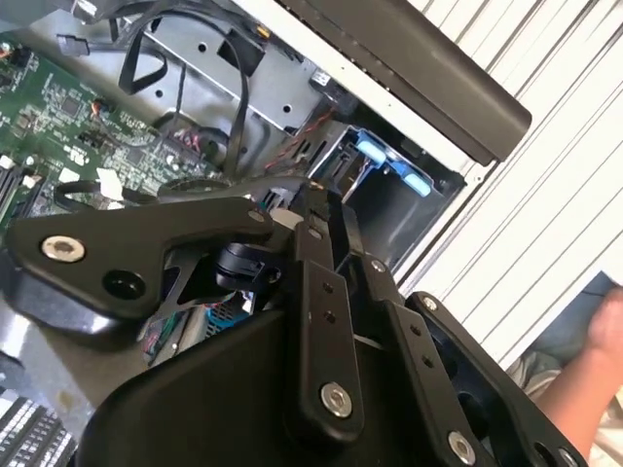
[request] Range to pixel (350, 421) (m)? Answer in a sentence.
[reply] Pixel (350, 421) appears at a camera distance of 0.062 m.
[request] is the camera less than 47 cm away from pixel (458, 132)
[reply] yes
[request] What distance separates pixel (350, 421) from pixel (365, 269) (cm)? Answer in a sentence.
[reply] In the real scene, pixel (350, 421) and pixel (365, 269) are separated by 6.2 cm, point to point.
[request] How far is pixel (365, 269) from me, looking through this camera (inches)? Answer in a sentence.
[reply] Seen from the camera, pixel (365, 269) lies at a depth of 4.7 in.
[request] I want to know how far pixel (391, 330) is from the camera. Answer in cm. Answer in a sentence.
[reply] From the viewpoint of this photo, pixel (391, 330) is 9.1 cm away.
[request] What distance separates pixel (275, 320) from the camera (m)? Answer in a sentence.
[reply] The distance between the lens and pixel (275, 320) is 0.086 m.
